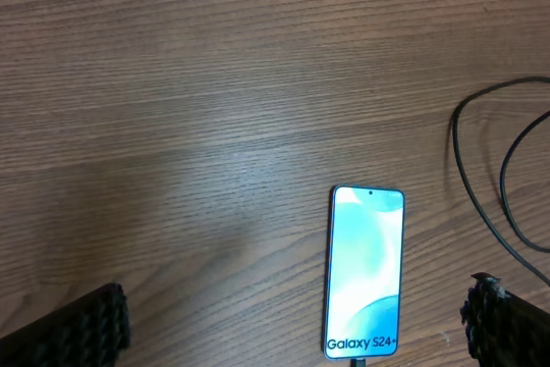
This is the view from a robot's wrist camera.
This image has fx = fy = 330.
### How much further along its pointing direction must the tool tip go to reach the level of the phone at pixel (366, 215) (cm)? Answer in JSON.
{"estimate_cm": 19}

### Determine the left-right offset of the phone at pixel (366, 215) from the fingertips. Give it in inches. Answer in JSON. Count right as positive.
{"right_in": 3}

